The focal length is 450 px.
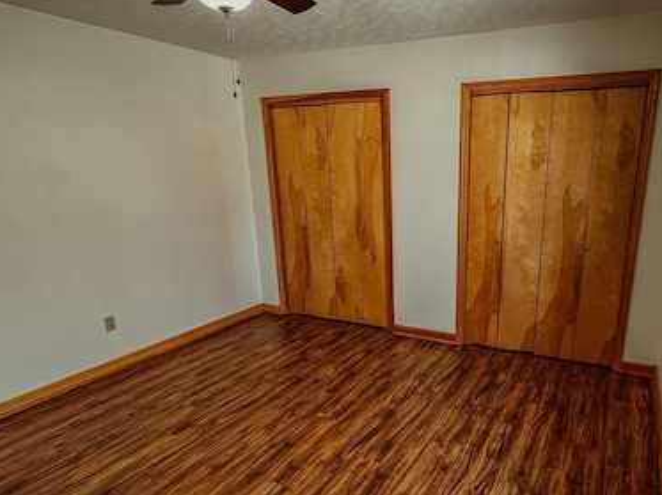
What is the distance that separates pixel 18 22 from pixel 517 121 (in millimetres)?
3017

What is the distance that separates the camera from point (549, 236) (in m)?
2.94

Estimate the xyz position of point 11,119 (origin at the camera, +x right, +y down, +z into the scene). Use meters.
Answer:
(-1.76, -0.69, 3.11)

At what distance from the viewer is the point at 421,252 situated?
3.59m

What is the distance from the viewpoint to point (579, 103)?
2722 millimetres

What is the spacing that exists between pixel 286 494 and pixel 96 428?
4.47 ft

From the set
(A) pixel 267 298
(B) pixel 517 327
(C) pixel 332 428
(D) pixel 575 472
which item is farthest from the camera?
(A) pixel 267 298

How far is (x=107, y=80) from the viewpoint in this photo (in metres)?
3.51

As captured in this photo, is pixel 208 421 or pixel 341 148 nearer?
pixel 208 421

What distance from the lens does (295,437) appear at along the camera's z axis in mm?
2421

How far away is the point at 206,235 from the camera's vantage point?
4.17m

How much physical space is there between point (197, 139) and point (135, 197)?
2.43 feet

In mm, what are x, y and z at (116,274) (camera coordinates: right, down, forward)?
(-1458, 229, 3569)

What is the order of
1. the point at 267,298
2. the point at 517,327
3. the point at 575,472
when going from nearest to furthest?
the point at 575,472 < the point at 517,327 < the point at 267,298

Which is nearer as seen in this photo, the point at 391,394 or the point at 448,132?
the point at 391,394

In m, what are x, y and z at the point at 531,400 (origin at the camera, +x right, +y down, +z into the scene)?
(1.27, 0.96, 2.52)

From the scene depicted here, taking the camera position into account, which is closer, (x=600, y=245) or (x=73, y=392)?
(x=600, y=245)

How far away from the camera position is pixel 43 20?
321 centimetres

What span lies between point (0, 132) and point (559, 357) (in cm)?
381

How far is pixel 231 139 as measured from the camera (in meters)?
4.35

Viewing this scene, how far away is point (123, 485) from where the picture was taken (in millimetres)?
2216

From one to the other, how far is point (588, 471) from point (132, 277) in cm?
330

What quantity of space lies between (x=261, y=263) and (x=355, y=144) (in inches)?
62.7
